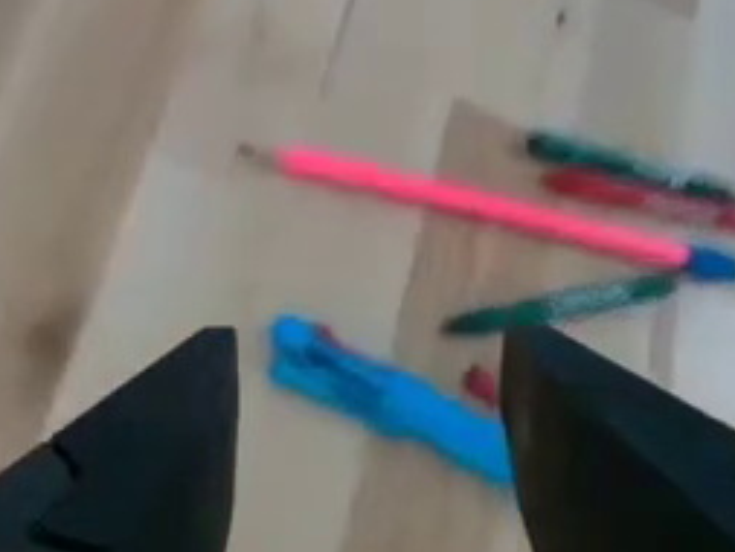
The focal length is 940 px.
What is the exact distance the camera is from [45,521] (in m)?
0.062

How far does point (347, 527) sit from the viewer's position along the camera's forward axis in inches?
10.56

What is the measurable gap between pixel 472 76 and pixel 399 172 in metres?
0.047

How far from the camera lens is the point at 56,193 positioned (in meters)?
0.252

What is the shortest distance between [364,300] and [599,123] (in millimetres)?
115

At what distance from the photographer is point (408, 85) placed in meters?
0.306

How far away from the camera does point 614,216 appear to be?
1.078 ft

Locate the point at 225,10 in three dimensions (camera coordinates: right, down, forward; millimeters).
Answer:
(-44, -82, 284)

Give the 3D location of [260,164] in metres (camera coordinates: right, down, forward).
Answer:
(-0.032, -0.034, 0.278)

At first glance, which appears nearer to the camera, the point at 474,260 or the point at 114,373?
the point at 114,373

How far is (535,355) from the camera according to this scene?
98 millimetres

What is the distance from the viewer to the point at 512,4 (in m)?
0.331

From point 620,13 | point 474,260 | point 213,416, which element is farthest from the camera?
point 620,13

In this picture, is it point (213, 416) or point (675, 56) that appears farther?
point (675, 56)

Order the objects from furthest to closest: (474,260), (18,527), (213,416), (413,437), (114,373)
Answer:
(474,260), (413,437), (114,373), (213,416), (18,527)

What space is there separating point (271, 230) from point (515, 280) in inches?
3.26

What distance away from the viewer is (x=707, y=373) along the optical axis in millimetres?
331

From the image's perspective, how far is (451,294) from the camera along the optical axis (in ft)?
0.974

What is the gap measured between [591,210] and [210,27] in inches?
5.56

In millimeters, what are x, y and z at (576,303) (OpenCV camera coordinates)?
(66, 8, 308)

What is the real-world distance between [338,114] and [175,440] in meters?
0.228

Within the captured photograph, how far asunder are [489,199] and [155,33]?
11.6cm

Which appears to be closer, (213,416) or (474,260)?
(213,416)
